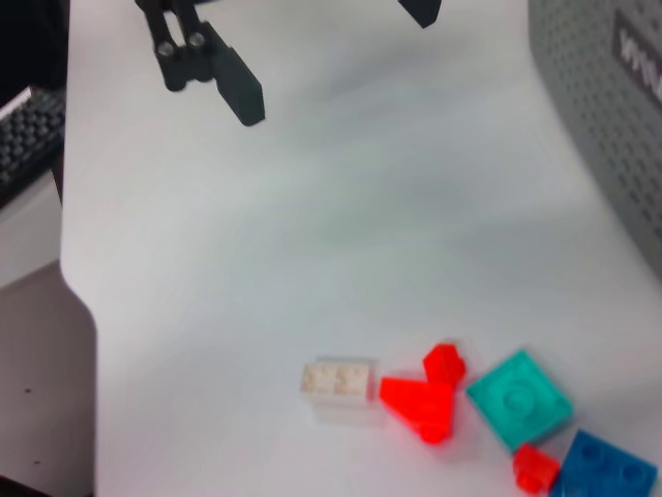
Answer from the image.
Determine whether the blocks near <419, 405> is positioned farther from the camera than the point at <374, 40>. Write 1 for yes and 0 for no. 0
How far into the scene is the point at <520, 28>, counting from the camera? It's about 15.6 in away.
between the point at <276, 81> and the point at <268, 367> which is further from camera The point at <276, 81> is more distant.
Is the camera more than 5 in away from the point at <268, 466>? Write 1 for yes and 0 for no. 1
From the point at <110, 464>, how far is the blocks near <419, 405>? roughly 6.0 in
From this vantage point, how far off is the point at <110, 464>? Estimated at 11.9 in.
